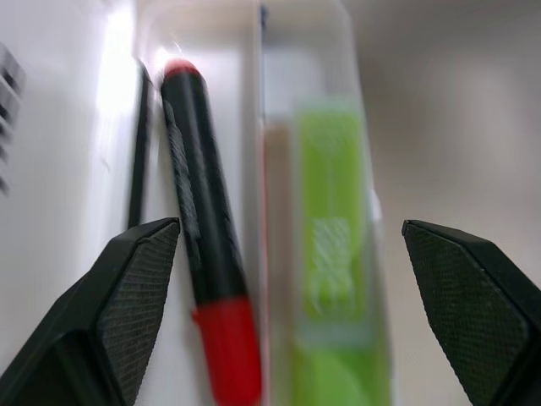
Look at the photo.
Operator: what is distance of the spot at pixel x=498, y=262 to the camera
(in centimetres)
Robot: 6.8 cm
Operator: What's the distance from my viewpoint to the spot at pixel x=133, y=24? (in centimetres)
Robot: 14.6 cm
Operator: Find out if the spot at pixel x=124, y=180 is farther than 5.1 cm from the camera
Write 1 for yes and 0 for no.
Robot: 1
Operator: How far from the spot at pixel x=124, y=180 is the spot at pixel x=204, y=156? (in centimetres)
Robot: 3.2 cm
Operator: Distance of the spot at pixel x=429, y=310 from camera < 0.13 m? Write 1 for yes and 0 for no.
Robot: 1
